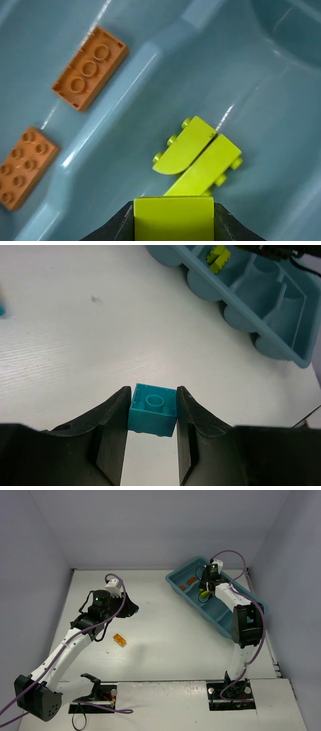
> Please find the distance between the lime lego @ (173, 221) and the gripper's fingertips. I need it in millimeters.
20 millimetres
